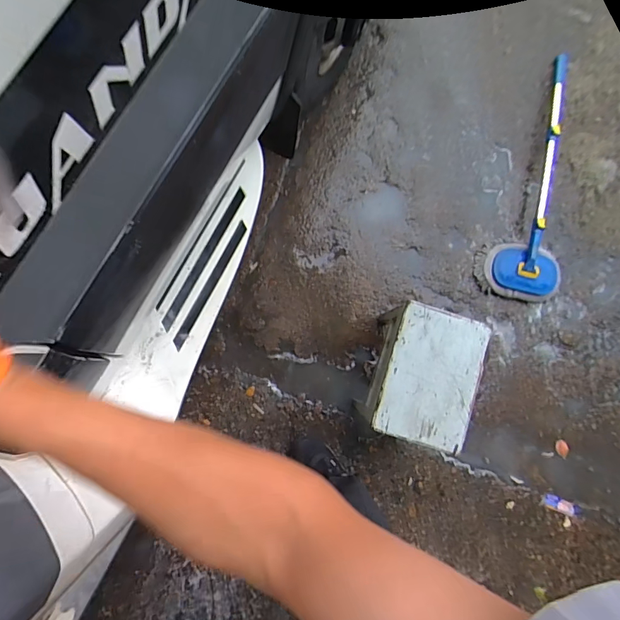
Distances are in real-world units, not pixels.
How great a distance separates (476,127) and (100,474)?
152.9cm

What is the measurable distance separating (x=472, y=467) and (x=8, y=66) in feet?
4.533

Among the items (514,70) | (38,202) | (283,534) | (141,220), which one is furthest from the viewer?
(514,70)

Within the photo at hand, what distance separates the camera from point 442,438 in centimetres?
96.6

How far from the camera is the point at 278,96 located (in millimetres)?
873

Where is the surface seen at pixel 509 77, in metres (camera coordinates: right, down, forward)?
(0.700, -0.815, 1.424)

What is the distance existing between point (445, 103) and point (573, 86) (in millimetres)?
491

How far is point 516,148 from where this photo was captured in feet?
4.607

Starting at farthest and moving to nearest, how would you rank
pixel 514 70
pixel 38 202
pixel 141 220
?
pixel 514 70 > pixel 141 220 > pixel 38 202

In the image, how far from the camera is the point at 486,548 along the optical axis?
123.3 centimetres

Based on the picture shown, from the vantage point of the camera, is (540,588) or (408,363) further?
(540,588)

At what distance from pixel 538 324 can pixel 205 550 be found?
4.331 feet

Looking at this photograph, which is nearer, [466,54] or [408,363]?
[408,363]

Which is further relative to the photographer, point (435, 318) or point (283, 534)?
point (435, 318)

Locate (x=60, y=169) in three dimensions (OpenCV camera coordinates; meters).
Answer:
(-0.230, -0.129, 0.375)

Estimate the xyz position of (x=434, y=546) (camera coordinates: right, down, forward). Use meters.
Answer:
(0.372, 0.708, 1.218)

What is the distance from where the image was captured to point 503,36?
1438mm

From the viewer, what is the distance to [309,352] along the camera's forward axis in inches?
50.56

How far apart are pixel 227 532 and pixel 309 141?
129.7 cm

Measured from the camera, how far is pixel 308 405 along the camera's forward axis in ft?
4.130

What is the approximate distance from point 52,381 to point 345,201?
3.818 ft

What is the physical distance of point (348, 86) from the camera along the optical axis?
1.388m

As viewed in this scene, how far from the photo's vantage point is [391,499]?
123.2cm
